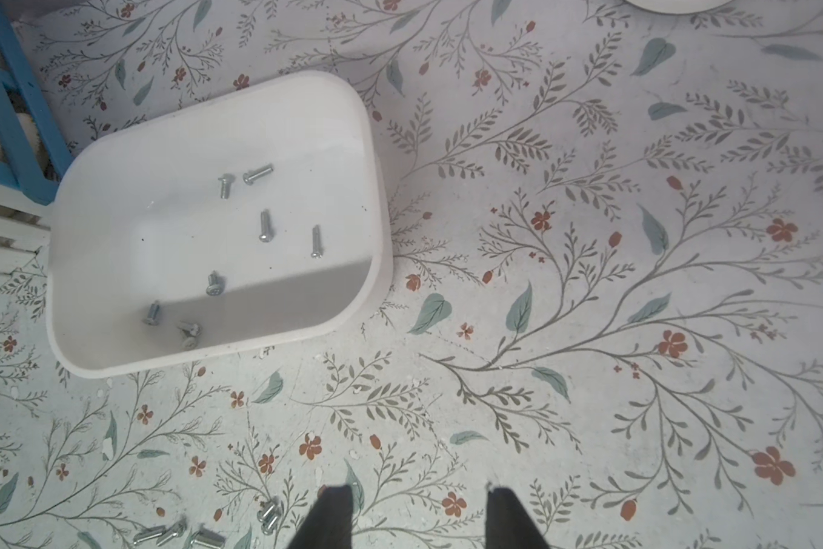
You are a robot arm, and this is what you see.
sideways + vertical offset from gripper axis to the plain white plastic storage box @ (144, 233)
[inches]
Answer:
left 9.4 and down 1.4
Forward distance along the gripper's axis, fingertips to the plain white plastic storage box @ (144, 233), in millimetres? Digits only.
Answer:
269
